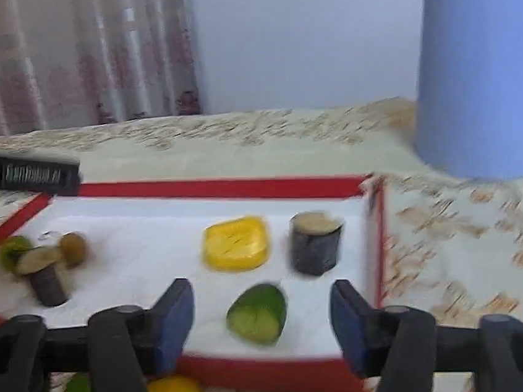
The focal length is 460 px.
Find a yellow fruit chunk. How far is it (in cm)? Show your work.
Pixel: (235, 243)
Edge pixels: (203, 243), (267, 243)
Size in pixels = 267 - 203 = 64 px
Actual size ≈ 4.6 cm
Distance = focal length * actual size / size in pixels = 460 * 4.6 / 64 = 33.1 cm
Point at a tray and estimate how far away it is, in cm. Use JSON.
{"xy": [143, 232], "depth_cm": 38.7}
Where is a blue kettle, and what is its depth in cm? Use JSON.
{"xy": [486, 103], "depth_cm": 38.7}
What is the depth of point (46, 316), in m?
0.292
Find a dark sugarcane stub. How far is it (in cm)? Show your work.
Pixel: (314, 240)
Edge pixels: (309, 275), (319, 211)
Size in pixels = sqrt((319 - 309)^2 + (275 - 211)^2) = 65 px
Actual size ≈ 4.4 cm
Distance = focal length * actual size / size in pixels = 460 * 4.4 / 65 = 31.1 cm
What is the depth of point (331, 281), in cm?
30.1
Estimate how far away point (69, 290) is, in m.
0.311
